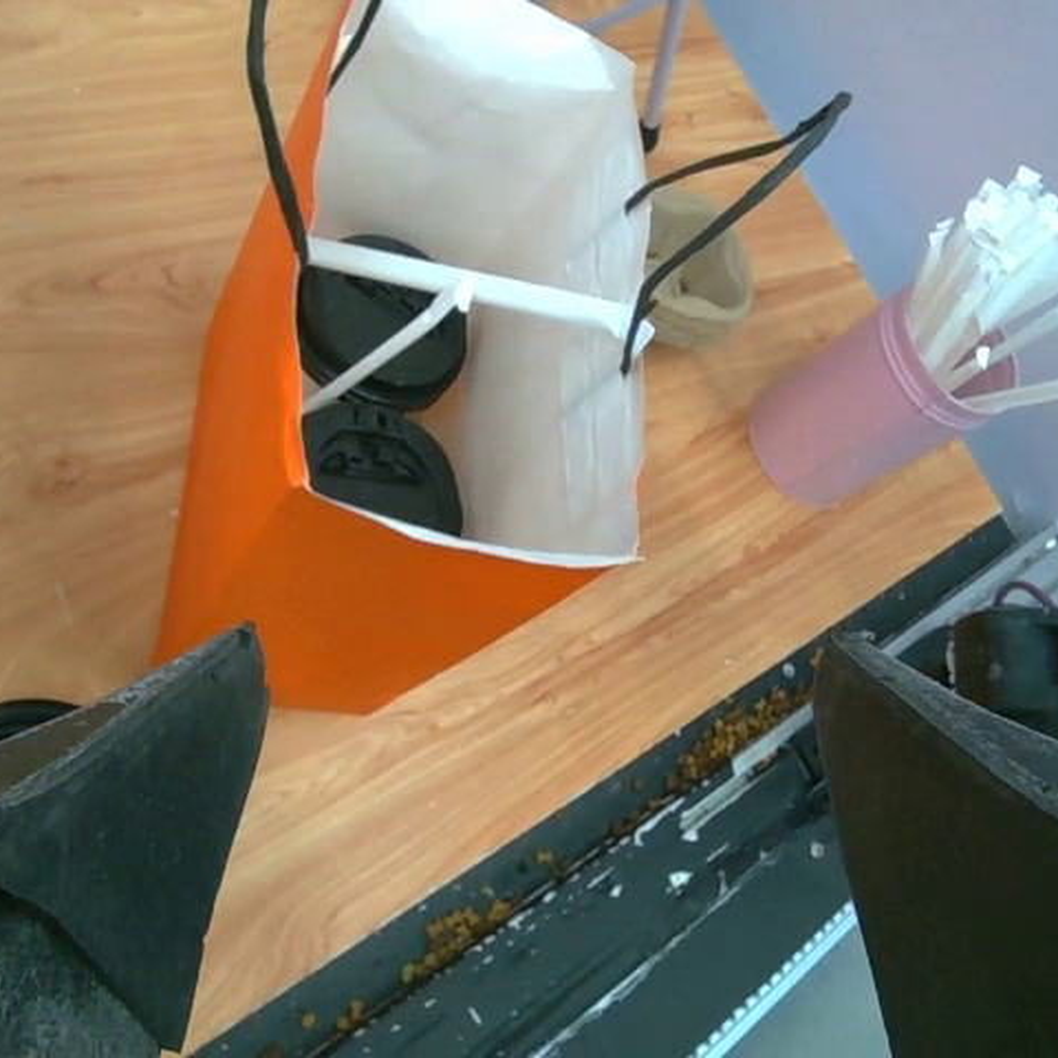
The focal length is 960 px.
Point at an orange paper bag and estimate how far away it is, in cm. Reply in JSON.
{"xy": [470, 159], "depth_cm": 41.4}
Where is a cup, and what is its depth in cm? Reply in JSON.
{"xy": [858, 413], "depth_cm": 63.9}
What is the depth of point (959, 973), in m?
0.10
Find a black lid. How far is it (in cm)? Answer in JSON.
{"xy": [353, 309], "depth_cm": 42.9}
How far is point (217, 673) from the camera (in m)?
0.13
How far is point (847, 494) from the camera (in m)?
0.72
